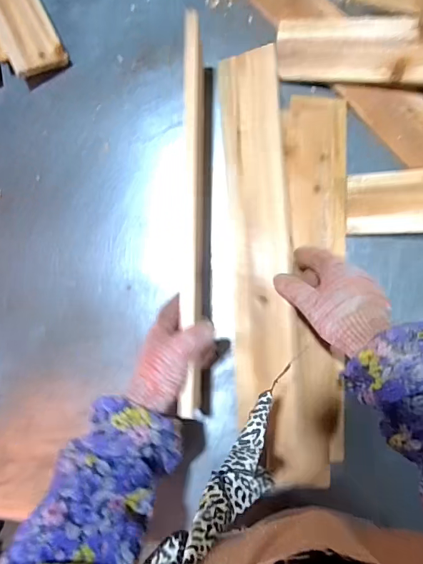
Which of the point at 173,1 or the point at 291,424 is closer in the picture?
the point at 291,424

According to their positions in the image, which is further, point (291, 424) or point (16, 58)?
point (16, 58)

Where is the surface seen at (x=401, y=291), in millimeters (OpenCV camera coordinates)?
(261, 13, 558)

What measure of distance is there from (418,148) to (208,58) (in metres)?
0.331

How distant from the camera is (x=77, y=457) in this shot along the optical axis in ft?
1.382

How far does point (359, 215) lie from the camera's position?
1.840ft

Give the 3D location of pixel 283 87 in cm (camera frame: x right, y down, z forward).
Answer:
(10.4, -28.1, 58.9)

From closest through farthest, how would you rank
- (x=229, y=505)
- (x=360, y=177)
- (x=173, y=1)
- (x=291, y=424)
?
(x=229, y=505)
(x=291, y=424)
(x=360, y=177)
(x=173, y=1)

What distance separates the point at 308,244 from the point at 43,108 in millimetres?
447

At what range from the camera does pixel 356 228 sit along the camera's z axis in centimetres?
56.7

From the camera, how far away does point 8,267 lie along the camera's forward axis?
0.606 meters

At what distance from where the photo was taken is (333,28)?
56.0 cm

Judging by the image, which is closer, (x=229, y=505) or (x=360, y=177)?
(x=229, y=505)

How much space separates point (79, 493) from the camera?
38.3 cm

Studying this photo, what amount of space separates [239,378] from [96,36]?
543mm

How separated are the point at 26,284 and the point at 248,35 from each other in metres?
0.493

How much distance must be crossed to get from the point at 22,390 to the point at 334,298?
46.8cm

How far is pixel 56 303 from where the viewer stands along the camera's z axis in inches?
23.50

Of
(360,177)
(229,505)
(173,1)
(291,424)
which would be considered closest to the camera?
(229,505)

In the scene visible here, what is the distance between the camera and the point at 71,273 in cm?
60.0

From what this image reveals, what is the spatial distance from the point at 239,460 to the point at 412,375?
0.596 feet

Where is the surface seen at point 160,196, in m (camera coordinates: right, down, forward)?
(-0.077, -0.129, 0.617)

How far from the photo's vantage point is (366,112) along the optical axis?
56.8 cm
